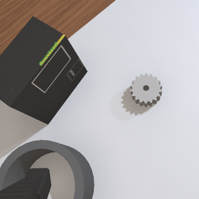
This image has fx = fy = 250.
Question: How far does the box at column 36, row 72 lie from the point of view of this shot (mm)?
Answer: About 239 mm.

Question: Quick check: how far is pixel column 169, row 26 from the gear at column 146, row 85 (mm)?
Answer: About 94 mm.

Question: Need depth of the gear at column 146, row 85 from the camera. Report lengths in mm.
Answer: About 296 mm.

